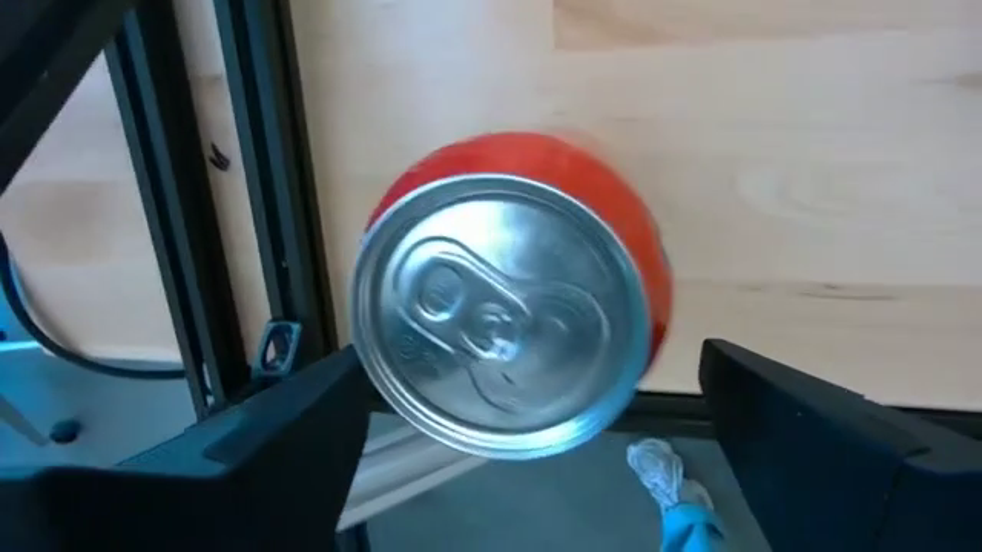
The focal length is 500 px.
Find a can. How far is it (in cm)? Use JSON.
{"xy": [513, 281], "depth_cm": 8.7}
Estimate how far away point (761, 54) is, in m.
0.171
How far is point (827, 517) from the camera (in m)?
0.071
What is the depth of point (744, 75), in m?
0.174
